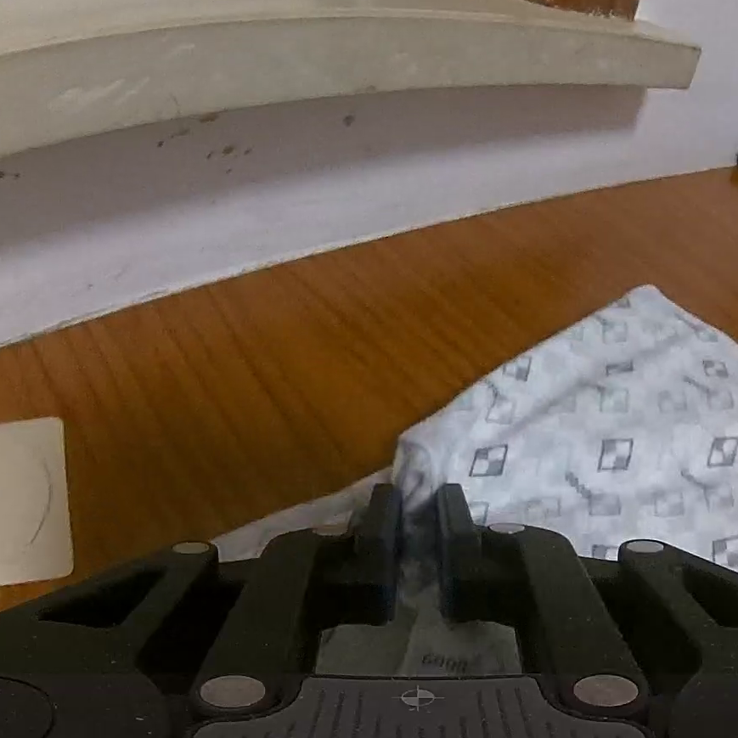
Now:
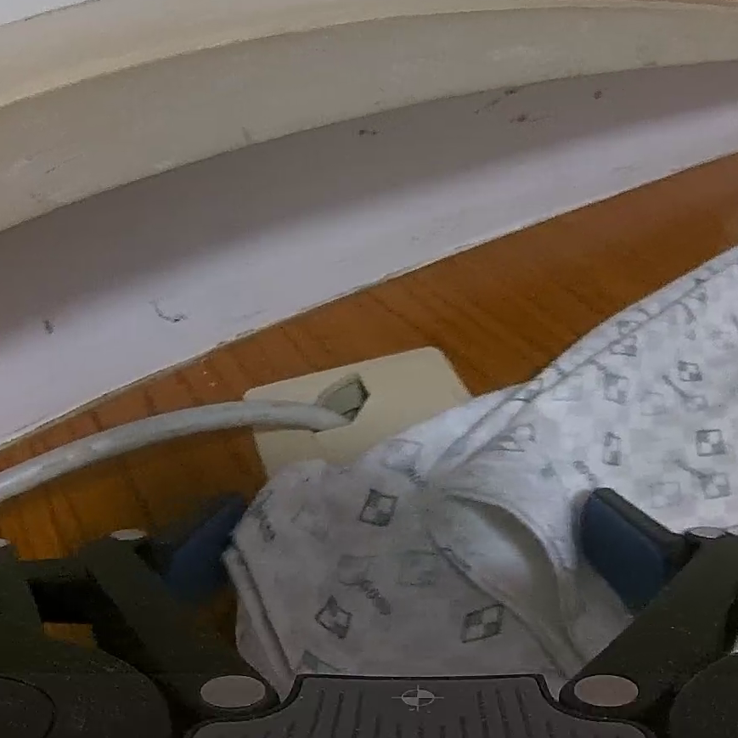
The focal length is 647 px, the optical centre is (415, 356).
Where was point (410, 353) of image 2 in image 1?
[32, 423]
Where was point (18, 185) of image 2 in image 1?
out of view
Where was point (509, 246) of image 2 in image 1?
[209, 298]
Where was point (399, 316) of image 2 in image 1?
[44, 376]
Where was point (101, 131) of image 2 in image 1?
out of view
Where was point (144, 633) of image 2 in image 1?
on the gripper
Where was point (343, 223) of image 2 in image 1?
out of view
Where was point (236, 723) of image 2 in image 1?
on the gripper
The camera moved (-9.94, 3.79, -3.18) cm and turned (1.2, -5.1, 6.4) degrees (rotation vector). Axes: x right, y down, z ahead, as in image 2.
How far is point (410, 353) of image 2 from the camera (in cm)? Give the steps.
Match in image 1: (32, 423)
Lens distortion: too large to triangulate
Depth ~ 21.6 cm
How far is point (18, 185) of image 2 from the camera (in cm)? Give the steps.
Match in image 1: out of view, so can't triangulate
Depth ~ 10.7 cm
